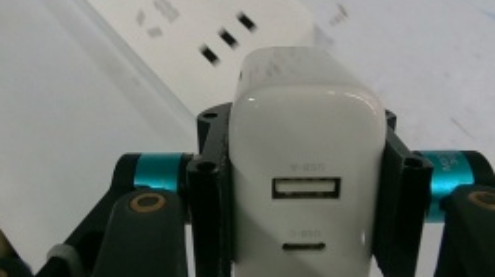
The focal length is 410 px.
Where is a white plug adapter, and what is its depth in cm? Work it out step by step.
Pixel: (309, 123)
Endpoints: (233, 178), (378, 178)
Size in the image = 378 - 233 = 145 px
Actual size ~ 3.2 cm
Distance = focal length * actual size / size in the image = 410 * 3.2 / 145 = 9.0 cm
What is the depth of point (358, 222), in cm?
9.0
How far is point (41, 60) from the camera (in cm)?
26.9
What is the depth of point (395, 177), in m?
0.08
